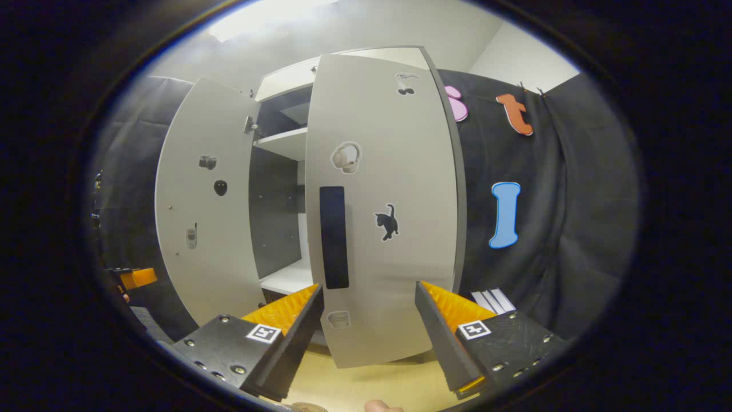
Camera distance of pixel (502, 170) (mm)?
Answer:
Approximately 598 millimeters.
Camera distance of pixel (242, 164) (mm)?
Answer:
The depth is 379 millimeters.
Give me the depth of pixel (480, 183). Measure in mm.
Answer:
The depth is 628 millimeters.
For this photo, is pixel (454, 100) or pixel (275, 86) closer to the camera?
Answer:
Should be pixel (275, 86).
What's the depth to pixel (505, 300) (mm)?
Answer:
That's 382 millimeters.
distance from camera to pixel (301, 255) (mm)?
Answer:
About 679 millimeters from the camera.
